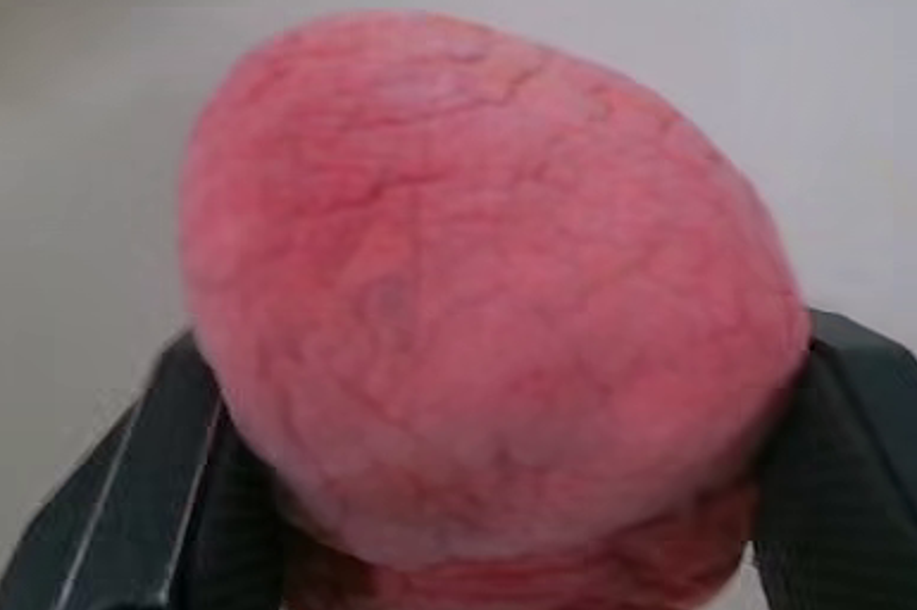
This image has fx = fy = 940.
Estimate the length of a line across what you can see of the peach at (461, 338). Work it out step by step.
True size ≈ 4.5 cm
Opposite edges: (231, 415), (776, 233)
Size in pixels = √((776 - 231)² + (415 - 233)²) = 575 px
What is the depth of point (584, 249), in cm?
6.7
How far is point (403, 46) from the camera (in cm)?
7.8
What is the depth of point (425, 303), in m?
0.064
